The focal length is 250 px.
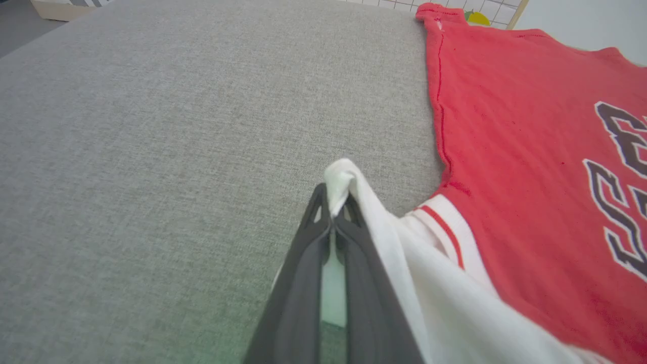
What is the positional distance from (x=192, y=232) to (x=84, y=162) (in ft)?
0.28

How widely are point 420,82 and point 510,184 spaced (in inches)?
4.15

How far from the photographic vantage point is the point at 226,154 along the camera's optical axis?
0.487 ft

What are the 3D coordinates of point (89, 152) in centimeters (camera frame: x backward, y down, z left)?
(-14.5, -1.2, 14.0)

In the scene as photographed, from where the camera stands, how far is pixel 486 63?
0.741 feet

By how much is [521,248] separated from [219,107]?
19.9 centimetres

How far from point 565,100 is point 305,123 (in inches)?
8.87

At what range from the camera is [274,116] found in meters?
0.17

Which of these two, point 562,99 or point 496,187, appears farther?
point 562,99

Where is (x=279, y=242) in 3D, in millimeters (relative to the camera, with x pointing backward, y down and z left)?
(-122, 34, 20)

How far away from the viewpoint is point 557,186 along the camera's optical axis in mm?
148

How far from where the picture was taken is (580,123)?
0.19 metres

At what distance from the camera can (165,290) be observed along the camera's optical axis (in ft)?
0.35

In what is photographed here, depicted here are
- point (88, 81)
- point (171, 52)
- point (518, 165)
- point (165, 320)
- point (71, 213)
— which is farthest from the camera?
point (171, 52)

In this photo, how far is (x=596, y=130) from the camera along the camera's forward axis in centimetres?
18.4

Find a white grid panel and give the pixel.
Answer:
(486, 8)

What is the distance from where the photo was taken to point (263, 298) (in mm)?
109

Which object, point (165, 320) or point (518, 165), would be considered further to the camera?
point (518, 165)

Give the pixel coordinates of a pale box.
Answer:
(56, 8)
